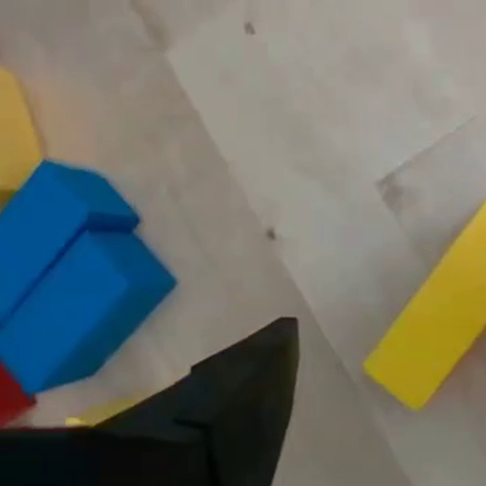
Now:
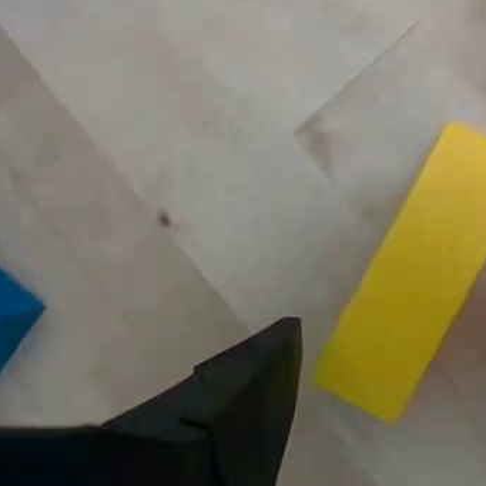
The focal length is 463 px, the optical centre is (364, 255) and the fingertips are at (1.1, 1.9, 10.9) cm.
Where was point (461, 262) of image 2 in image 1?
out of view
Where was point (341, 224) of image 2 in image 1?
[401, 256]
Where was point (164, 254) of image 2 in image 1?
[266, 259]
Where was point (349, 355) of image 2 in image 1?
[393, 353]
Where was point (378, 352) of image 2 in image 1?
[414, 355]
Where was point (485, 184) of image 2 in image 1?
out of view
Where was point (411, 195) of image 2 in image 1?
[455, 244]
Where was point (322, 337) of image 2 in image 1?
[376, 337]
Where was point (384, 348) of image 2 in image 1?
[419, 352]
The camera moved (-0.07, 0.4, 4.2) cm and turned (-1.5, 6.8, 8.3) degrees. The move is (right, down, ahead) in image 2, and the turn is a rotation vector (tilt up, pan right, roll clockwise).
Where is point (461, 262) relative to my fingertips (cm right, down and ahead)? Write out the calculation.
Match in image 1: out of view, so can't triangulate
Estimated depth ≈ 11.2 cm
Right of the camera = (x - centre x) * depth / focal length = (461 - 364) * 11.2 / 463 = 2.3 cm
Down from the camera = (y - centre y) * depth / focal length = (262 - 255) * 11.2 / 463 = 0.2 cm
Offset = (right, down, depth) - fingertips = (2.3, 0.2, 11.2) - (1.1, 1.9, 10.9) = (1.2, -1.7, 0.3) cm
Between the fingers? maybe
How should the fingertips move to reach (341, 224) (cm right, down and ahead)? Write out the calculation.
Match in image 1: (401, 256)
Lens distortion: small
Without the rotation = (401, 256) rotated by (1.5, -6.8, -8.3) degrees = (345, 243)
Shift in y = 243 - 224 = 19 px
Pixels from centre = 243 - 255 = -12 px
Depth = (focal length * move down - pixels from centre * move ahead) / shift = (463 * 0.4 - (-12) * 4.2) / 19 = (185.2 - (-50.4)) / 19 = 235.6 / 19 = 12.4 cm
Right of the camera = (x - centre x) * depth / focal length = (341 - 364) * 12.4 / 463 = -0.6 cm
Down from the camera = (y - centre y) * depth / focal length = (224 - 255) * 12.4 / 463 = -0.8 cm
Offset = (right, down, depth) - fingertips = (-0.6, -0.8, 12.4) - (1.1, 1.9, 10.9) = (-1.7, -2.7, 1.5) cm
Between the fingers? no
